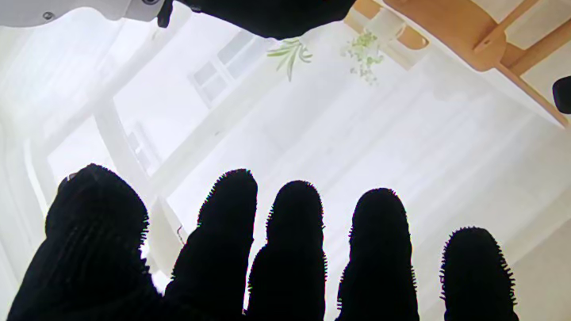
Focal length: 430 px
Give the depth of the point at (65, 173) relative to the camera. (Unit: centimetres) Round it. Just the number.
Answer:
77
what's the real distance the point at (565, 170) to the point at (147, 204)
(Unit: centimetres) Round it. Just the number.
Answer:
53
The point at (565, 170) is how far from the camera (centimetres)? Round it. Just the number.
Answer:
43
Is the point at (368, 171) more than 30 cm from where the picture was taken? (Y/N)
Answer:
Y.
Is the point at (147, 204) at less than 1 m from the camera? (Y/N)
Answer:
Y.
